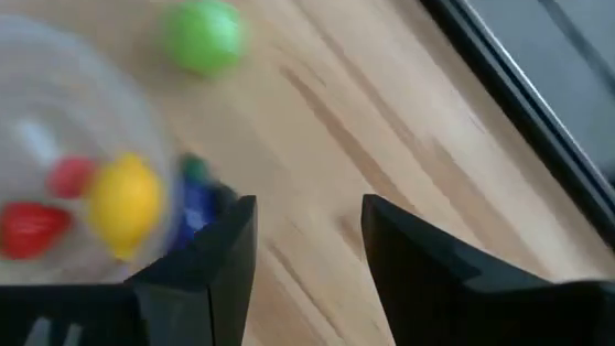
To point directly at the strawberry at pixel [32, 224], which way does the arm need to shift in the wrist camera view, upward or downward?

down

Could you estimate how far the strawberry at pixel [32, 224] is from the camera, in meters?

0.20 metres

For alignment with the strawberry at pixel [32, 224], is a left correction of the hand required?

yep

